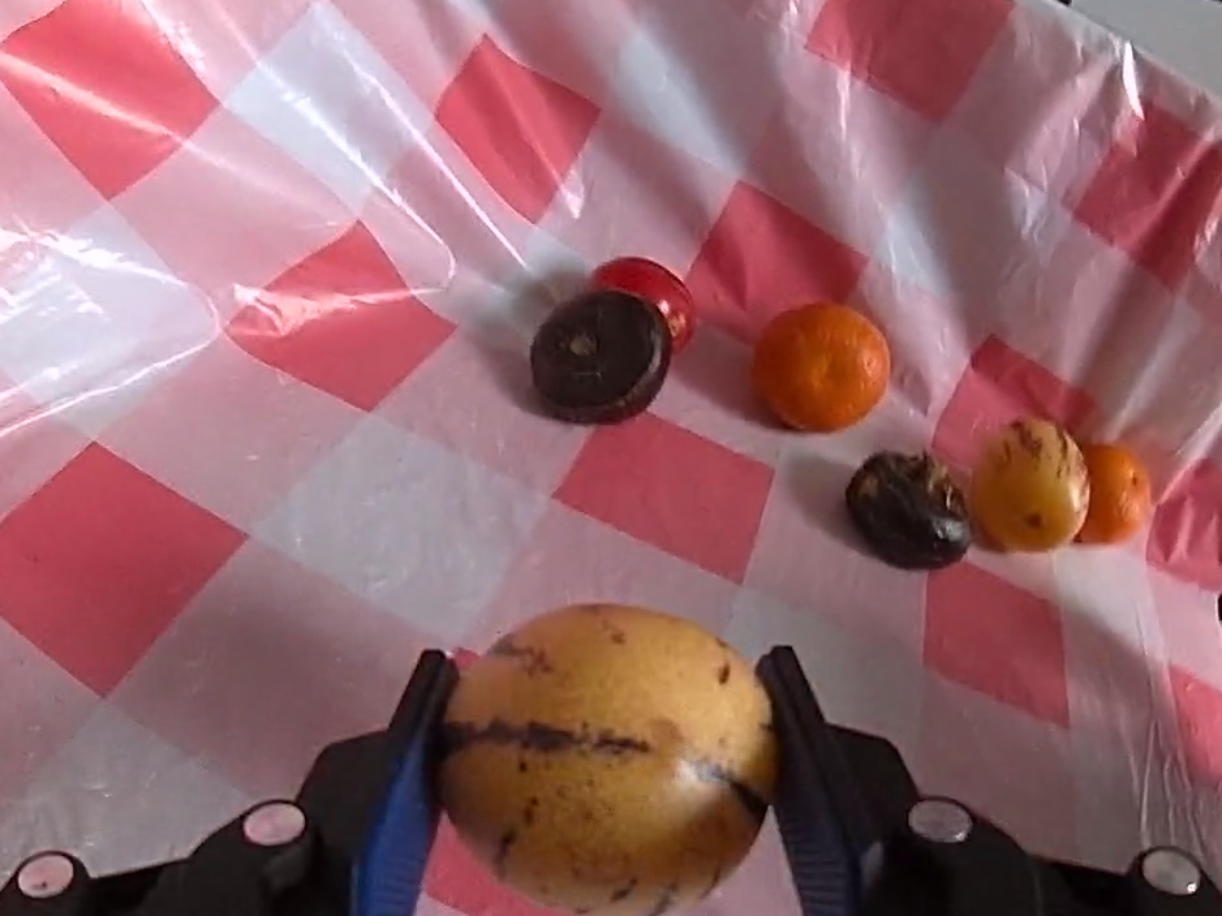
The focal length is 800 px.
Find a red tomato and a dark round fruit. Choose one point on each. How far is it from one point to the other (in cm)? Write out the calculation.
Red tomato: at (655, 288), depth ≈ 25.6 cm
Dark round fruit: at (599, 356), depth ≈ 23.5 cm
Gap in the image plane ≈ 3.1 cm
Depth gap = 25.6 - 23.5 = 2.1 cm
Distance = √(gap in the image plane² + depth gap²) = √(3.1² + 2.1²) = 3.7 cm
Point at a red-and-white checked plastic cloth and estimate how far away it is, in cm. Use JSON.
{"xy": [95, 555], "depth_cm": 15.8}
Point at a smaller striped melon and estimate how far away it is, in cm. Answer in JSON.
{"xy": [1029, 486], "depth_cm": 24.0}
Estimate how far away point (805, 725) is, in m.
0.097
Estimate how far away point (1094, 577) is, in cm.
26.8
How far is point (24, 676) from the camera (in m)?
0.130
